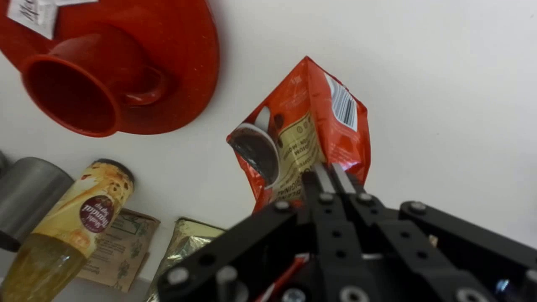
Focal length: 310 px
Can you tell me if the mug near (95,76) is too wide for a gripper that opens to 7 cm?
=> yes
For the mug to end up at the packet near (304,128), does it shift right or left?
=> right
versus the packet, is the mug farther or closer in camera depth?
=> farther
